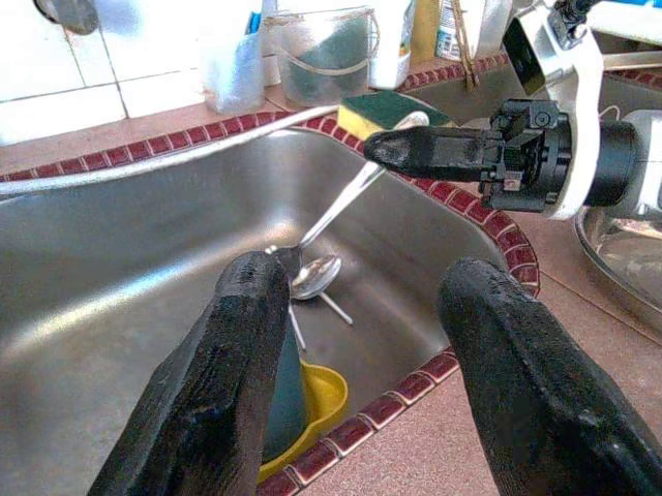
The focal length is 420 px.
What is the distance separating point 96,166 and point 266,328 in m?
0.35

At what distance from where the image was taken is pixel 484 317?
0.08m

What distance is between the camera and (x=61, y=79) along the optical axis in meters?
0.38

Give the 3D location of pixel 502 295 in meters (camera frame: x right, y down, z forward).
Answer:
(0.034, 0.010, 0.083)

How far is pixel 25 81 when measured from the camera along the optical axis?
36.5cm

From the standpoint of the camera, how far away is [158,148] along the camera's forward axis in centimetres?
39.1

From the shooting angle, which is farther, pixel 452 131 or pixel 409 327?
pixel 409 327

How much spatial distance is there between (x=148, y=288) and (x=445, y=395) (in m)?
0.34

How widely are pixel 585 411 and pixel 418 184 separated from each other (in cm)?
30.9

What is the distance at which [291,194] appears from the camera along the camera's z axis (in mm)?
478

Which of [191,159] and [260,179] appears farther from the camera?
[260,179]

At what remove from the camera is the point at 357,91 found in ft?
1.44

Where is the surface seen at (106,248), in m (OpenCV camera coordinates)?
(-0.217, 0.003, 0.396)

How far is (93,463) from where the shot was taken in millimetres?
312

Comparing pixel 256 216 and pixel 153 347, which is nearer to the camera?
pixel 153 347

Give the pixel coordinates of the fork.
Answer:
[340, 205]

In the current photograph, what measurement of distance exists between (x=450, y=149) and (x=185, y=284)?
0.33 metres

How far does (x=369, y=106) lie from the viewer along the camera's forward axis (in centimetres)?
39.9
